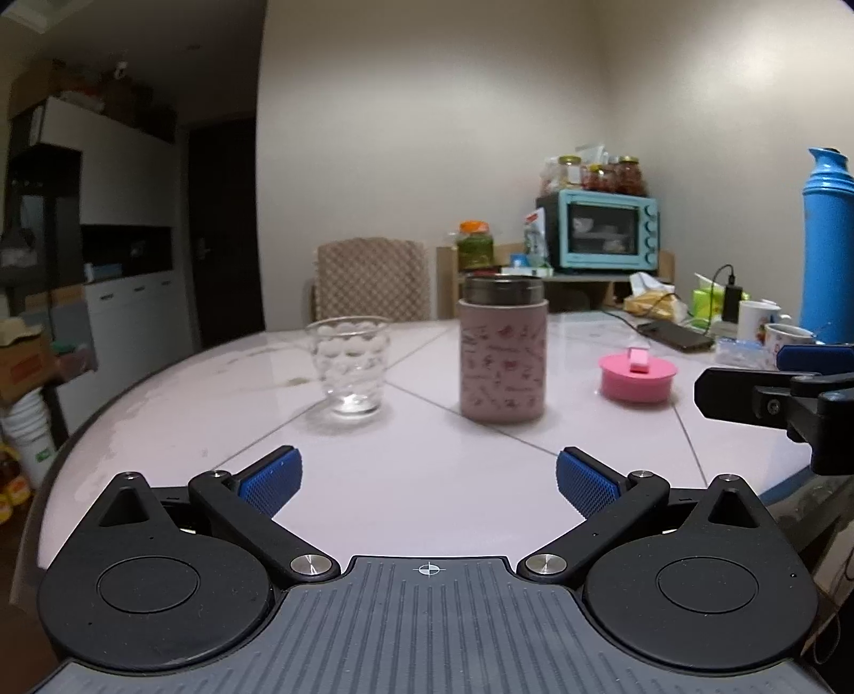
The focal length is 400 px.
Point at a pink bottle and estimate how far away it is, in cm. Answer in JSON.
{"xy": [502, 312], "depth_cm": 33.8}
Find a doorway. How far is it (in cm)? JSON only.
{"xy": [220, 152], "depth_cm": 267.0}
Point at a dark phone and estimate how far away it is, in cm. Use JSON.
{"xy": [668, 333], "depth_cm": 62.0}
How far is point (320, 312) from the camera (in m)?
1.44
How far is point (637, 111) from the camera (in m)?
1.29
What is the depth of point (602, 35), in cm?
134.6
